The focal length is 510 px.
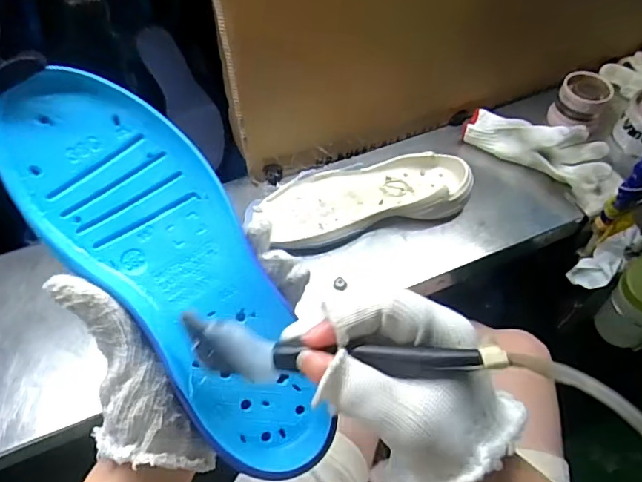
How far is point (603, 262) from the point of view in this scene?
2.237 ft

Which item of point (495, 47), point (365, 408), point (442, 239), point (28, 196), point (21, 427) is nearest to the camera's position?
point (365, 408)

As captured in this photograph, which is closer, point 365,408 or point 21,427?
point 365,408

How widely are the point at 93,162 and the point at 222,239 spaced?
0.086 meters

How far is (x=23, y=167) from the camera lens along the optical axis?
0.281 meters

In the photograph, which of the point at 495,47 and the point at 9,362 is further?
the point at 495,47

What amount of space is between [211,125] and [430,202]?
352 millimetres

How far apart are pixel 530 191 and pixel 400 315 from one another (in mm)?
519

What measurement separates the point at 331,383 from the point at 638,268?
22.85 inches

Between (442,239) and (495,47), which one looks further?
(495,47)

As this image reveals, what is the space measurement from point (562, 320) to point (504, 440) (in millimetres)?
630

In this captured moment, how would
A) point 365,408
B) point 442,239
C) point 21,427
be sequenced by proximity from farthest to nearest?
point 442,239, point 21,427, point 365,408

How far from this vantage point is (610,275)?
2.208ft

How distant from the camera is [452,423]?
9.21 inches

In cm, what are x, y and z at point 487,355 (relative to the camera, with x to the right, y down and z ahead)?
(7.7, 5.3, 23.6)

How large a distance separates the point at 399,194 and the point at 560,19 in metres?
0.336

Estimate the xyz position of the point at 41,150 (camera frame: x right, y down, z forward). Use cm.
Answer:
(-15.7, -5.1, 28.6)

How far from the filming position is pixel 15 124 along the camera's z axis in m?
0.279

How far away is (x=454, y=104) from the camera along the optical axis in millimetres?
752

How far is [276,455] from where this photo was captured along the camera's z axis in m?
0.286

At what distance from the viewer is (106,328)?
0.901ft

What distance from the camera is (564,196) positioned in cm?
69.6

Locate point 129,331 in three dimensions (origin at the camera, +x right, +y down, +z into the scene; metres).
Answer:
(-0.105, 0.049, 0.279)
